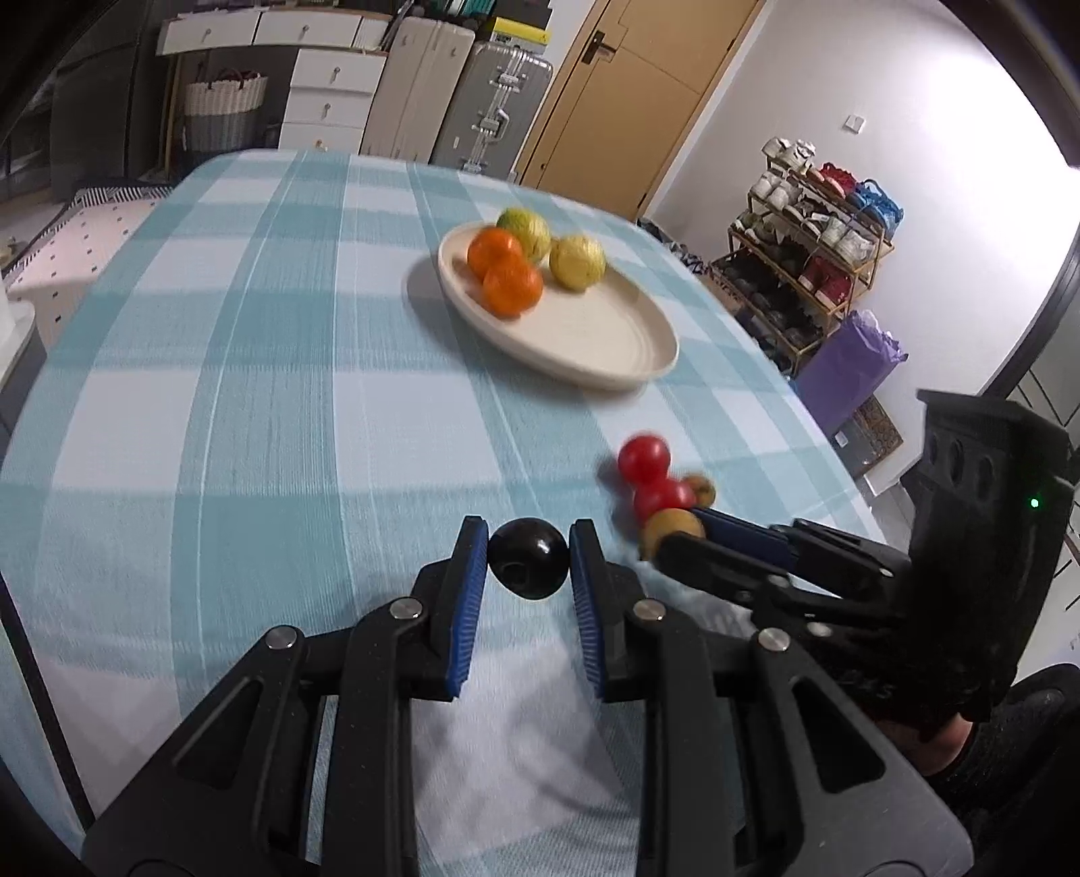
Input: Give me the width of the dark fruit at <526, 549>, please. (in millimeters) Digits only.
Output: 28
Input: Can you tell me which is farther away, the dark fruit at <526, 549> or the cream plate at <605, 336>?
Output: cream plate
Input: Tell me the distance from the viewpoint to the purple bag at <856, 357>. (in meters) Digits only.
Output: 1.272
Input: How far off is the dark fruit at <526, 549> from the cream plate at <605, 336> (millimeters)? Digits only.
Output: 272
